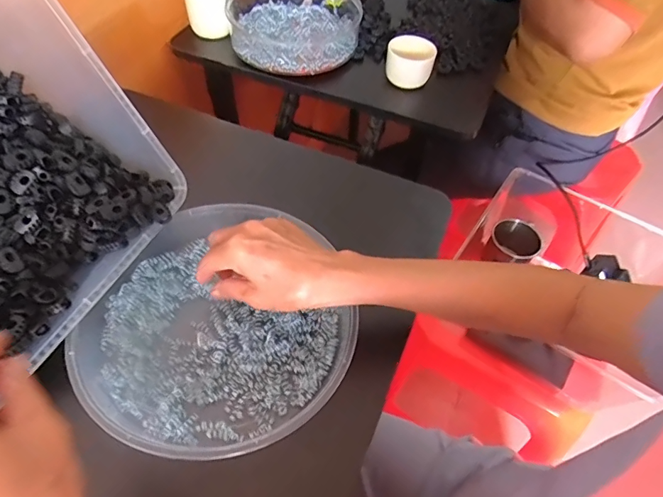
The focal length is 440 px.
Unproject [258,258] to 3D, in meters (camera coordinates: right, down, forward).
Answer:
(-0.055, 0.008, 0.336)

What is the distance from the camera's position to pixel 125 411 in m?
0.352

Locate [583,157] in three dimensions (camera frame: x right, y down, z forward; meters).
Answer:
(0.494, -0.179, 0.868)

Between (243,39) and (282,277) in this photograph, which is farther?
(243,39)

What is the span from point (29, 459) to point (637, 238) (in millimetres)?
962

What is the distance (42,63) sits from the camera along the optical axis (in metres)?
0.385

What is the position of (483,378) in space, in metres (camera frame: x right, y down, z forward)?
(0.245, 0.209, 0.711)

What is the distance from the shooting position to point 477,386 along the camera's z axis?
72.1 cm

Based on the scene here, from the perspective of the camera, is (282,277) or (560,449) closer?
(282,277)

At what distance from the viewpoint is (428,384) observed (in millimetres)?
1098

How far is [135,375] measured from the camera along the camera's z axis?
0.369 m

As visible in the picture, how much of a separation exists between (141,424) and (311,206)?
10.39 inches

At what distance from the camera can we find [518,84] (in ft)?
2.679

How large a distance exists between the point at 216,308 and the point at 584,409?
0.570 metres

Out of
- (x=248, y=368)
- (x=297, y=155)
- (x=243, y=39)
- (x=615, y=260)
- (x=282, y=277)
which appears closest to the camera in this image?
(x=282, y=277)

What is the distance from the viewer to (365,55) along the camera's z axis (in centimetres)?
70.2

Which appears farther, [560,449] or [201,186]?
[560,449]

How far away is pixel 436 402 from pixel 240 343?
33.35 inches

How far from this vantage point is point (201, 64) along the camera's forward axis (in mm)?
715

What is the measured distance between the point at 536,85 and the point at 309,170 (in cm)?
55.1

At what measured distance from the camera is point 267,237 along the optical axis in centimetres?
34.6

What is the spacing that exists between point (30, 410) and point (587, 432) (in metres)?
0.691

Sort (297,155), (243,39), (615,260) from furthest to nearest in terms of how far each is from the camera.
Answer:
(615,260) → (243,39) → (297,155)
